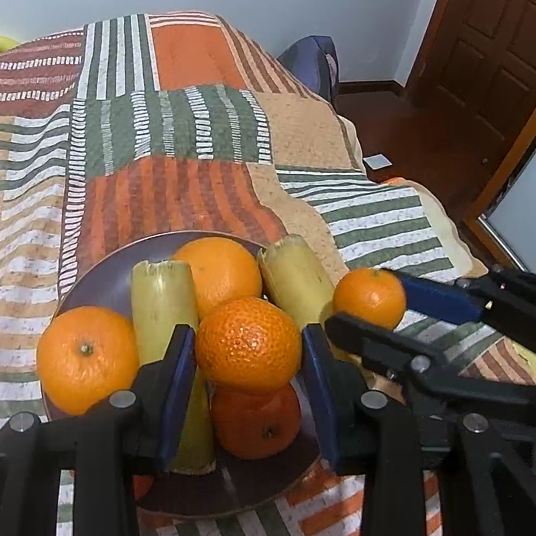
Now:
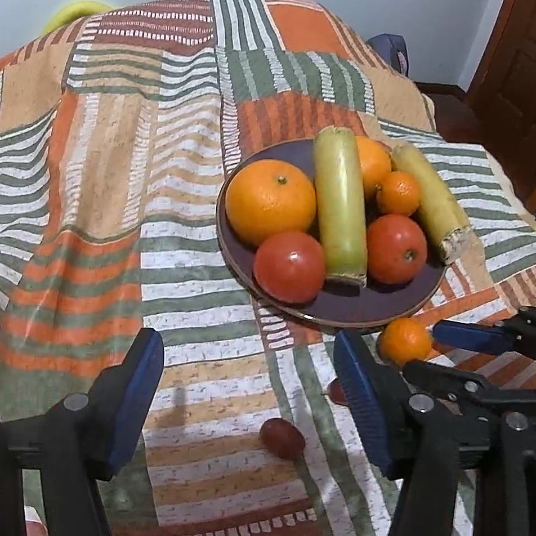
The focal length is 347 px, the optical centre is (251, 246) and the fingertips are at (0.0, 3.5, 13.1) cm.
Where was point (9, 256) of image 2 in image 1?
out of view
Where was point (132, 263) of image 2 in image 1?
out of view
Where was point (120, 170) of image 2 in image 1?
out of view
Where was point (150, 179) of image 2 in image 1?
out of view
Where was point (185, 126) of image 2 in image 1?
[20, 233]
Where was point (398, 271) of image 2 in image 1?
[259, 447]
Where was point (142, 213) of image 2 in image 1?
out of view
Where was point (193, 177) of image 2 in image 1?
[24, 310]
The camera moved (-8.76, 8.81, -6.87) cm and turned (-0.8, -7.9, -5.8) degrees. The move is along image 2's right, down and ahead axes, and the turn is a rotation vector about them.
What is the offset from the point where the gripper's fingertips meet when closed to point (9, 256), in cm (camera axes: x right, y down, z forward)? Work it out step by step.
In image 1: out of view, so can't triangulate
Depth by eye ≈ 22.2 cm
Right of the camera ≈ -18.8 cm
Down from the camera ≈ 0.8 cm
Offset = (right, down, depth) - fingertips = (-18.8, 0.8, 22.2) - (0.0, 3.5, 13.1) = (-18.8, -2.7, 9.1) cm
Would closing now pinch that exact spot? no
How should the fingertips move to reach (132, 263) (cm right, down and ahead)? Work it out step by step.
In image 1: out of view, so can't triangulate
Depth by eye ≈ 24.1 cm
Right of the camera ≈ -8.6 cm
Down from the camera ≈ 1.2 cm
Offset = (right, down, depth) - fingertips = (-8.6, 1.2, 24.1) - (0.0, 3.5, 13.1) = (-8.6, -2.3, 11.0) cm
Would closing now pinch that exact spot? no
